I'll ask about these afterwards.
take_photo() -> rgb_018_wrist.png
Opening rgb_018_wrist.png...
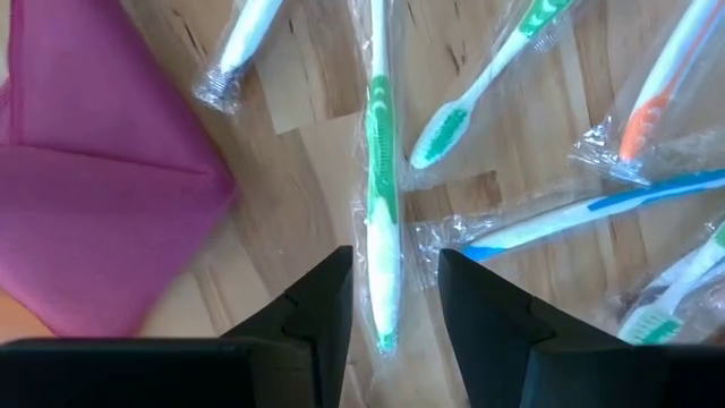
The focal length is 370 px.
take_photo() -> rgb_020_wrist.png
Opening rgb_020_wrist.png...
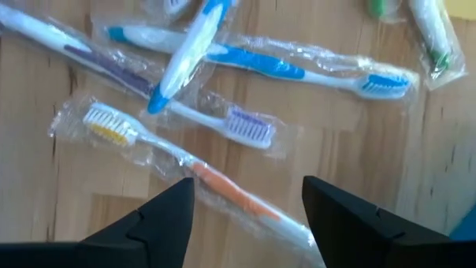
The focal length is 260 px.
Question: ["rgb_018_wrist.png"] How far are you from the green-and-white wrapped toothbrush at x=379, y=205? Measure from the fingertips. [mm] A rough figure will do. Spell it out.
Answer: fifty-one millimetres

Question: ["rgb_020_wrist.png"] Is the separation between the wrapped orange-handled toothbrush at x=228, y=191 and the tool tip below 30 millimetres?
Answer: no

